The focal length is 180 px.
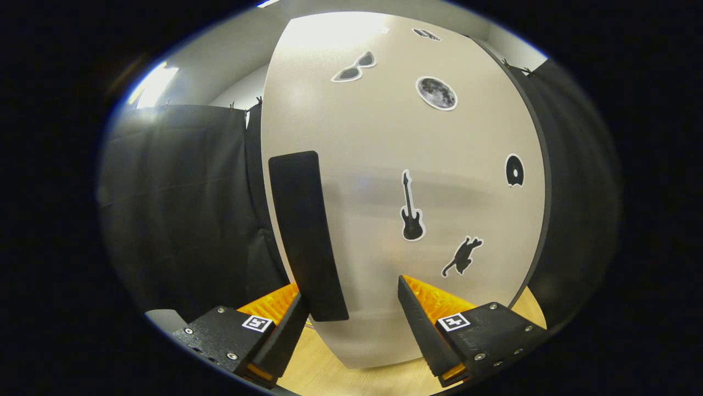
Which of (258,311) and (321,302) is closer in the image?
(258,311)

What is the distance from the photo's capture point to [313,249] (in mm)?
112

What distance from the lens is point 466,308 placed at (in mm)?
78

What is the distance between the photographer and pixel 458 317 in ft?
0.217

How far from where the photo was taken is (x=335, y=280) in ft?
0.383

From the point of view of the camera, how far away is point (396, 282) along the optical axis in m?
0.152

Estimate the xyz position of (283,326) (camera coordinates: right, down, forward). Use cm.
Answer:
(-4.1, 7.8, 7.2)

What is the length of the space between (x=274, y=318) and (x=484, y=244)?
199mm

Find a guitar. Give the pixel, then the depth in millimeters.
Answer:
[408,213], 146 millimeters

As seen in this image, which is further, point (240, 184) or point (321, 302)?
point (240, 184)

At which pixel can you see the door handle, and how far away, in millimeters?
[306, 236], 111 millimeters

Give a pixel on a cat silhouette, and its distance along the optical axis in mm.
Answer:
(463, 256), 151 mm

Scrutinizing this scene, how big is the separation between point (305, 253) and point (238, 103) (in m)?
1.362

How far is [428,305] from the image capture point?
97 mm

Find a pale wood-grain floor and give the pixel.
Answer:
[351,374]

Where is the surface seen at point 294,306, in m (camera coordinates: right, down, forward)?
(-0.042, 0.078, 0.099)

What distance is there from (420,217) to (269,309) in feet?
0.462

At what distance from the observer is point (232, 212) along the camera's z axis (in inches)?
27.53

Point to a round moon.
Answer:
(436, 93)

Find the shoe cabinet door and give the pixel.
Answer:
(384, 165)

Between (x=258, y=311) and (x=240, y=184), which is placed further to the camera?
(x=240, y=184)

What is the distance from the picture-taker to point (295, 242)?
0.110m
